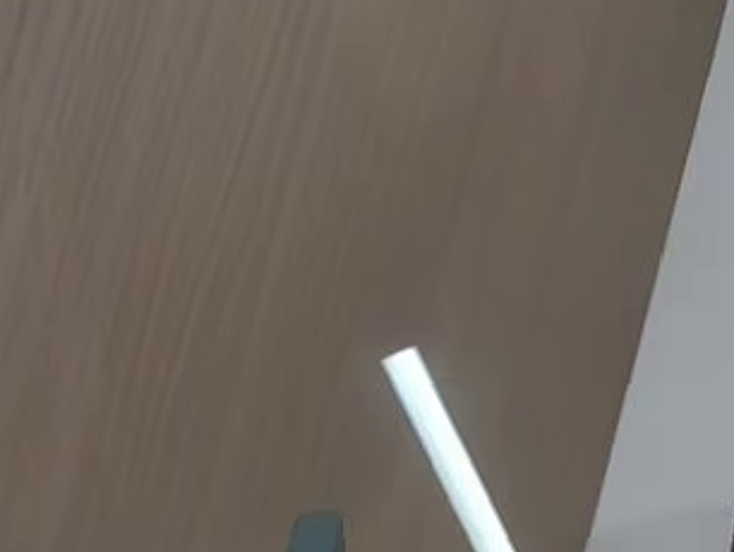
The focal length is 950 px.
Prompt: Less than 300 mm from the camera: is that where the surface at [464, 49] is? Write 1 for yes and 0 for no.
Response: 0

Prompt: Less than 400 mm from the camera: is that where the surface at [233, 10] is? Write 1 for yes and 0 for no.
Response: 1

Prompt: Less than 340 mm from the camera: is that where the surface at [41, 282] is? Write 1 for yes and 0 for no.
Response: 1

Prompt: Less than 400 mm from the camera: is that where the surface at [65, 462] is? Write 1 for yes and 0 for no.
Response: 1

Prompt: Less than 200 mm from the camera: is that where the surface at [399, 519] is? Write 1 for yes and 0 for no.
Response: 0

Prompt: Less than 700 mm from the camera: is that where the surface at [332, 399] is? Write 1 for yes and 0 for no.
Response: 1

